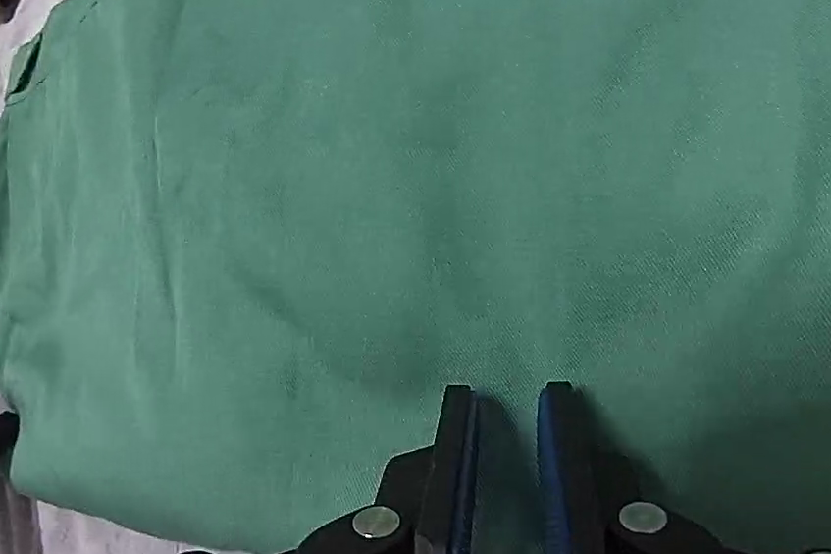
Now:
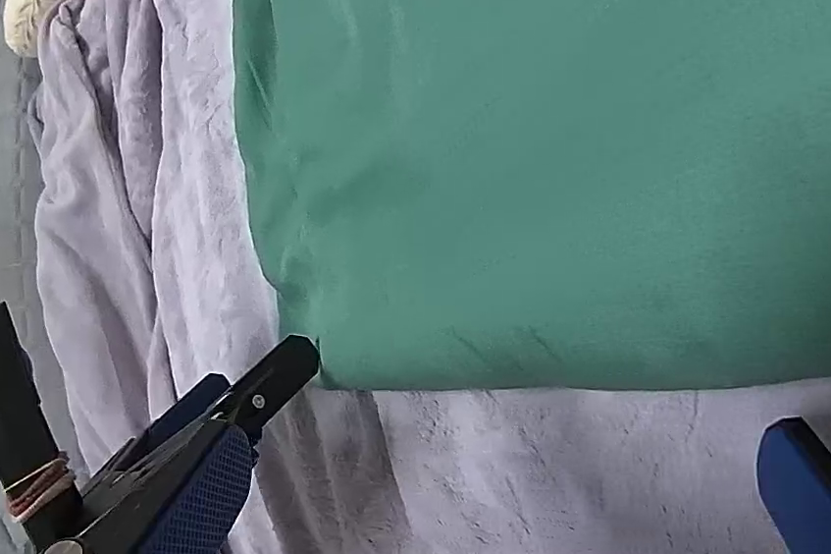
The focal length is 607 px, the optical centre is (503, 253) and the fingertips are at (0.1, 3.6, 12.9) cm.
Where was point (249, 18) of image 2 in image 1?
out of view
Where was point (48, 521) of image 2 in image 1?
out of view
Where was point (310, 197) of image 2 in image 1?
[14, 349]
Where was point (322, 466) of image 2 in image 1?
[12, 552]
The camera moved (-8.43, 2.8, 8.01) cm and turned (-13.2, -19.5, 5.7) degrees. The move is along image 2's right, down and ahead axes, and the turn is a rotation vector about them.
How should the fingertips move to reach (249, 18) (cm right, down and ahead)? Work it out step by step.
Same point in image 1: out of view, so can't triangulate
Estimated depth ≈ 26.2 cm
Right of the camera ≈ -12.4 cm
Down from the camera ≈ -11.5 cm
From the fingertips = (right, down, depth) - fingertips = (-12.4, -11.5, 26.2) - (0.1, 3.6, 12.9) = (-12.5, -15.1, 13.3) cm
Between the fingers? no
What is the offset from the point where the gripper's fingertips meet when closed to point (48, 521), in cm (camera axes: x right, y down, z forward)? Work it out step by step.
Same point in image 1: out of view, so can't triangulate
Estimated depth ≈ 14.7 cm
Right of the camera ≈ -15.4 cm
Down from the camera ≈ 9.0 cm
From the fingertips = (right, down, depth) - fingertips = (-15.4, 9.0, 14.7) - (0.1, 3.6, 12.9) = (-15.5, 5.4, 1.8) cm
Between the fingers? no
